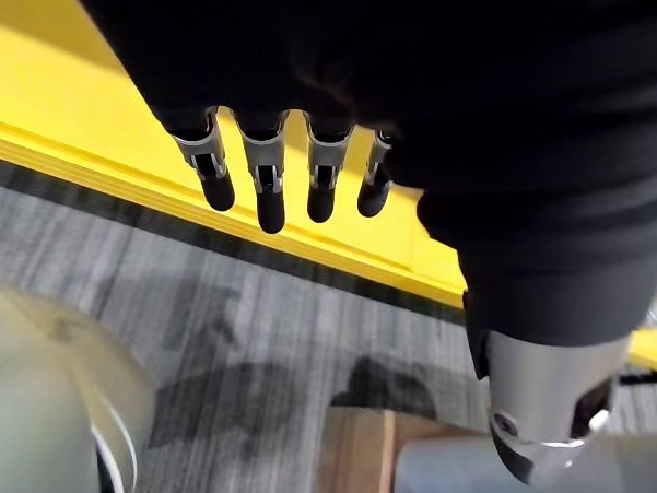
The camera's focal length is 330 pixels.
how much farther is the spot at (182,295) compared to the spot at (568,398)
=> 44.3 cm
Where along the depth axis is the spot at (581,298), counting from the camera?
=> 6.8 cm
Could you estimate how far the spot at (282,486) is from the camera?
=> 50.0 cm
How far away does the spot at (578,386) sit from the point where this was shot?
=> 8.8 cm
